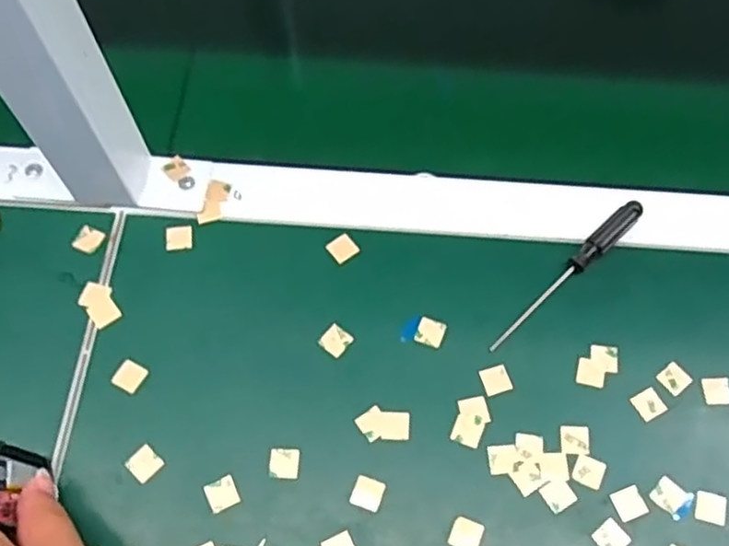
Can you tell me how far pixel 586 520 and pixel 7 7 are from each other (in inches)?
14.33

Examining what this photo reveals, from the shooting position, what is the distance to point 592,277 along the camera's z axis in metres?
0.406

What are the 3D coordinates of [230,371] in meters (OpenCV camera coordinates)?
(-0.076, 0.057, 0.389)

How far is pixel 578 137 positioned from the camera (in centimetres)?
47.2

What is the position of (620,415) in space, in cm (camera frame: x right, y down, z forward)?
(14.4, 8.0, 37.0)

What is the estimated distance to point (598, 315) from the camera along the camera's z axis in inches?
15.60

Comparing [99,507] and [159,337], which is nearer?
[99,507]

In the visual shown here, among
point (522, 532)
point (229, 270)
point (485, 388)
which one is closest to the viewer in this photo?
point (522, 532)

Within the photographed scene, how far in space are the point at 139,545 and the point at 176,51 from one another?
2.397ft

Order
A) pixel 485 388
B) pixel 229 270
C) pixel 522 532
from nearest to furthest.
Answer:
pixel 522 532 → pixel 485 388 → pixel 229 270

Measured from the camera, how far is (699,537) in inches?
13.39

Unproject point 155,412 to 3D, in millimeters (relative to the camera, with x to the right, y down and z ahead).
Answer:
(-117, 79, 378)

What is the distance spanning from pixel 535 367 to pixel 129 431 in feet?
0.759

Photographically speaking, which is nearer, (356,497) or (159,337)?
(356,497)

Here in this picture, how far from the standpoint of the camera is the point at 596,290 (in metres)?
0.402

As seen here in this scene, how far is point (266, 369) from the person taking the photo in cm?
38.8

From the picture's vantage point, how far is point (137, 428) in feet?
1.226

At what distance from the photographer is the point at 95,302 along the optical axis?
409 mm

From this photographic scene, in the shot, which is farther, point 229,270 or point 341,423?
point 229,270

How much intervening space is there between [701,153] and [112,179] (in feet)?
1.212

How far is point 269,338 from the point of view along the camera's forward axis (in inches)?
15.62

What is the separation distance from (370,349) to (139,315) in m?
0.139

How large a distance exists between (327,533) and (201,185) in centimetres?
23.1
